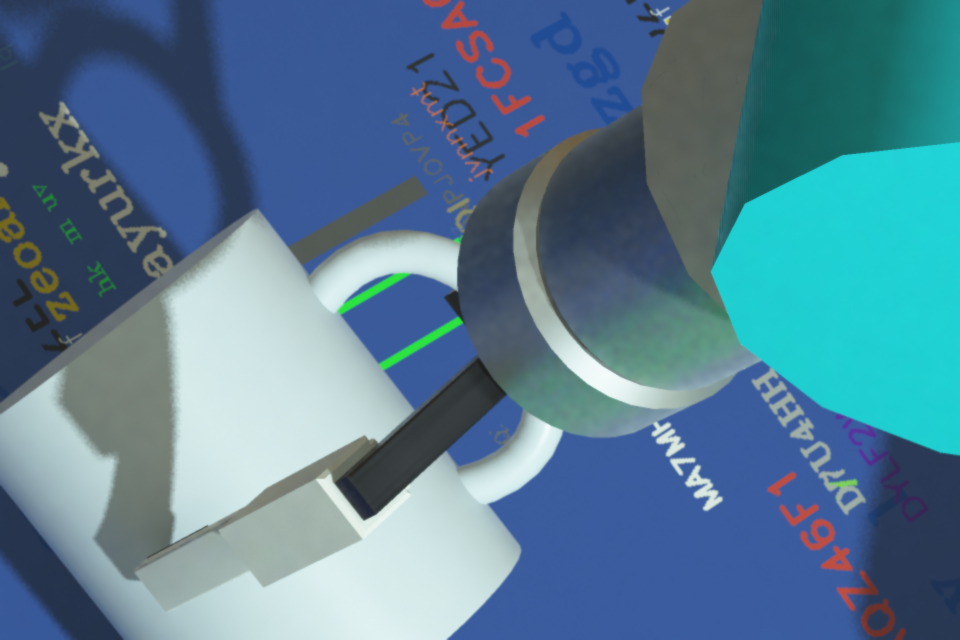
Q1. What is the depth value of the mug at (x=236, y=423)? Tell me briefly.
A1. The camera is 74.8 cm from the mug at (x=236, y=423).

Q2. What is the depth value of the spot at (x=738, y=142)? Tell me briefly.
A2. The camera is 54.7 cm from the spot at (x=738, y=142).

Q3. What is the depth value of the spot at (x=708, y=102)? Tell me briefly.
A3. The camera is 58.1 cm from the spot at (x=708, y=102).

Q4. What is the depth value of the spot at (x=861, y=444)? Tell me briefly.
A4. The camera is 97.2 cm from the spot at (x=861, y=444).

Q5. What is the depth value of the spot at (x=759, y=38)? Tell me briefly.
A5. The camera is 55.5 cm from the spot at (x=759, y=38).

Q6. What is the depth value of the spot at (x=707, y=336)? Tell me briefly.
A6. The camera is 62.6 cm from the spot at (x=707, y=336).

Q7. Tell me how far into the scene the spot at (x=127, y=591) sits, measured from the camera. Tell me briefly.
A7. Close to 76.1 cm.

